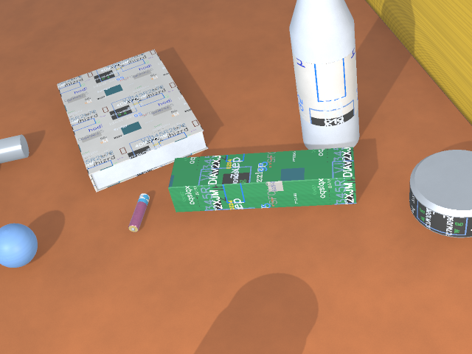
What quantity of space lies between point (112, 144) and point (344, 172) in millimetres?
259

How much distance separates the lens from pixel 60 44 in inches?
37.41

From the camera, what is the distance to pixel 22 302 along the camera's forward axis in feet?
2.028

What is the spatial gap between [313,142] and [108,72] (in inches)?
11.52

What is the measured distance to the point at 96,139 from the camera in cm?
73.3

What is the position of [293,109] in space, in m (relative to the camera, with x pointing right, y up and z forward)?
(0.065, 0.077, 0.758)

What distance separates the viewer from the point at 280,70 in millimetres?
817

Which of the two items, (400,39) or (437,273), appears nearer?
(437,273)

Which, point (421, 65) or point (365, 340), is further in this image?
point (421, 65)

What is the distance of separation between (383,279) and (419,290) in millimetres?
31

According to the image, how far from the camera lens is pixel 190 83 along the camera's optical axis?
2.715 ft

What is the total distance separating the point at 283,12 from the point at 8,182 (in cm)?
42.9

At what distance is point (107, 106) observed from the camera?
0.775 metres

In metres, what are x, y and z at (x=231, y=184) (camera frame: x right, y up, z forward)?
(-0.004, -0.007, 0.634)

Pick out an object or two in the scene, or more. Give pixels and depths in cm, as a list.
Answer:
- battery (139,212): 66.4 cm
- ball (17,245): 62.3 cm

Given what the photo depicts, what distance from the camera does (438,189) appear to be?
58.7 cm

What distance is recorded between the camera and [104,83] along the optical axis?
0.811 metres
